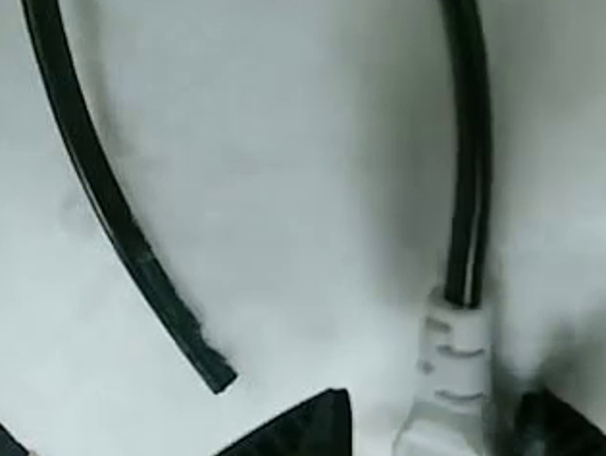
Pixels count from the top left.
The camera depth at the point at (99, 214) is 14.7 cm.
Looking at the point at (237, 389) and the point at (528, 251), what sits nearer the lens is the point at (528, 251).
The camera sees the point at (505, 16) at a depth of 10.2 cm.
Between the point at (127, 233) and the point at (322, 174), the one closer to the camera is the point at (322, 174).
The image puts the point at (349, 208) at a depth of 12.6 cm.
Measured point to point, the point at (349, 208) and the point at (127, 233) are 4.2 cm apart.
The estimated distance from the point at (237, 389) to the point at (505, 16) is 8.6 cm.
